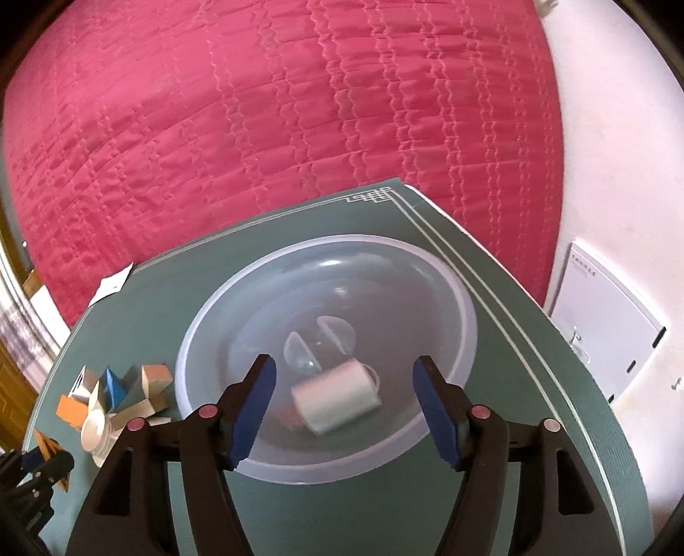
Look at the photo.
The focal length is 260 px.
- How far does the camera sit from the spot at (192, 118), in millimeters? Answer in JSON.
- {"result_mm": 361}
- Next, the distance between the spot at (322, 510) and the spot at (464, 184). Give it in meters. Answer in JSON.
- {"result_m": 0.582}
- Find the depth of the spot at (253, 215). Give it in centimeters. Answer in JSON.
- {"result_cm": 49.3}
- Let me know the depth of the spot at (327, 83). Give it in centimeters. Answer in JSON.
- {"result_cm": 36.3}
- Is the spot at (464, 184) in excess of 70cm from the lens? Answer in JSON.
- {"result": false}
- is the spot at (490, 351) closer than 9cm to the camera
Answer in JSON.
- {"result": false}
